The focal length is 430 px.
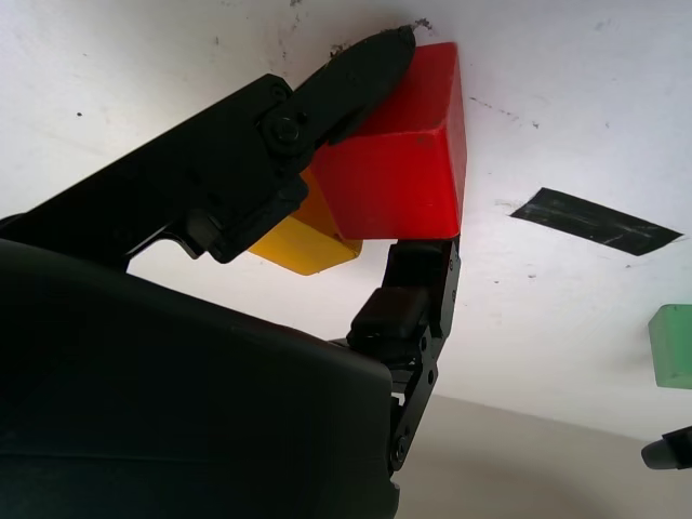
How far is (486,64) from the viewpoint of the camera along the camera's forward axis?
150 mm

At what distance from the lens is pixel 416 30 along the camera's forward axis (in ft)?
0.468

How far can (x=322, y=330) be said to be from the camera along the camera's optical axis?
500 millimetres

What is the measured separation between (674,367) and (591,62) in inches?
9.40

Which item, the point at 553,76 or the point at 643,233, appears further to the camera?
the point at 643,233

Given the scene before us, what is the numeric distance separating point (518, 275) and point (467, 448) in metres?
0.742

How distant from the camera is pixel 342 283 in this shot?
362 mm

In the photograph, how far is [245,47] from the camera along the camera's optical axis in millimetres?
160

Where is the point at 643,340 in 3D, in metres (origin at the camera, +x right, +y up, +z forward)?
(0.250, -0.069, 0.365)

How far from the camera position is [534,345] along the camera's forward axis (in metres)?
0.428

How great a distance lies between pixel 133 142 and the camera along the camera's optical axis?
22.6cm

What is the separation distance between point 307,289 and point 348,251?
0.673ft

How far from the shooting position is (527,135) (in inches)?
6.96

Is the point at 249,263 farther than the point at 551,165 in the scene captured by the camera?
Yes

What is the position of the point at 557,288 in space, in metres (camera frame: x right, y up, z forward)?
(0.144, -0.020, 0.301)

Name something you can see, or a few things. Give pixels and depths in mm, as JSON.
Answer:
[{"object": "yellow block", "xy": [297, 243], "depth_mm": 191}]

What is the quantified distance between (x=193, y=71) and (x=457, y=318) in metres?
0.302

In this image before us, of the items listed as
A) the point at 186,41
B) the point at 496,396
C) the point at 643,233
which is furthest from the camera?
the point at 496,396
